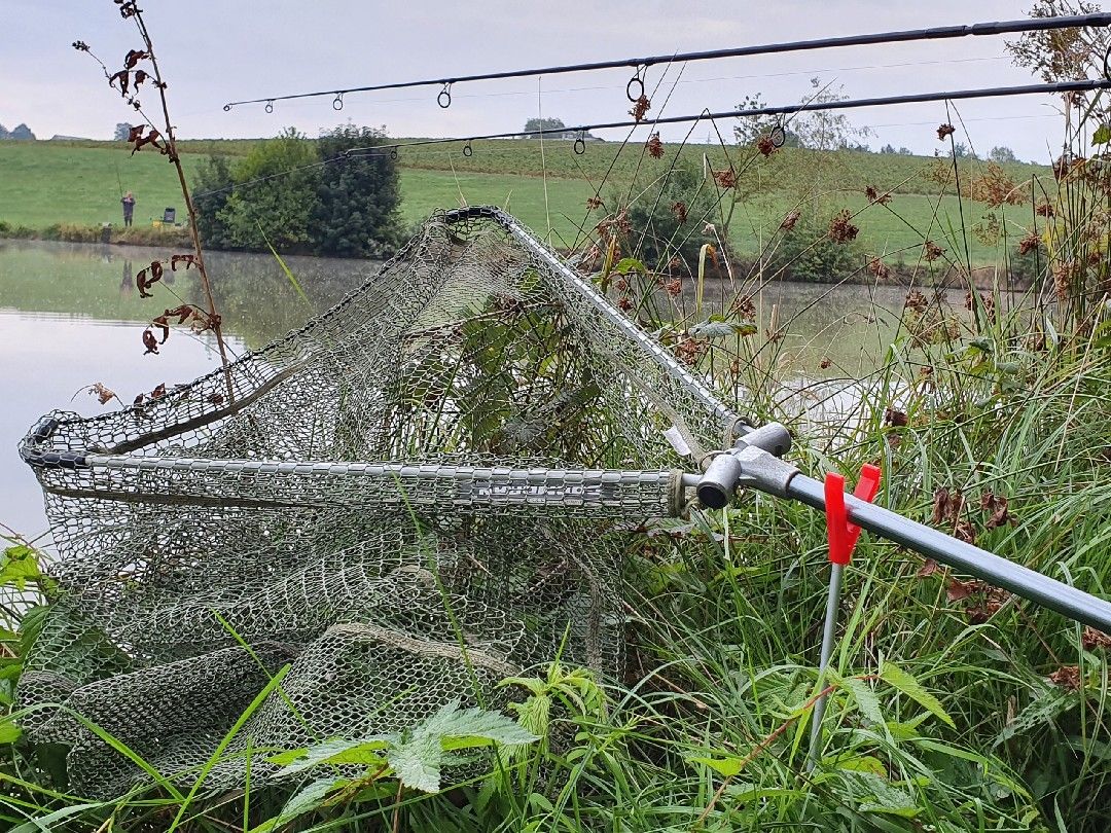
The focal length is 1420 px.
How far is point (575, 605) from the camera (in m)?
1.369
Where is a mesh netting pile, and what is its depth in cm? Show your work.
Position in the image: (357, 514)
Opposite edges: (18, 692), (662, 353)
Size in pixels = √((662 − 18)² + (692 − 353)²) = 728 px
True size ≈ 70.1 cm
Distance from the camera = focal length × true size ÷ size in pixels = 1420 × 70.1 ÷ 728 = 136.7 cm
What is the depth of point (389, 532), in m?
1.334
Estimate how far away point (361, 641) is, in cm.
121.4
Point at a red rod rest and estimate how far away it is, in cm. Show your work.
Position in the image: (841, 514)
Opposite edges: (832, 560), (861, 467)
Size in pixels = √((861 − 832)² + (560 − 467)²) = 97 px
True size ≈ 7.4 cm
Distance from the camera = focal length × true size ÷ size in pixels = 1420 × 7.4 ÷ 97 = 108.3 cm
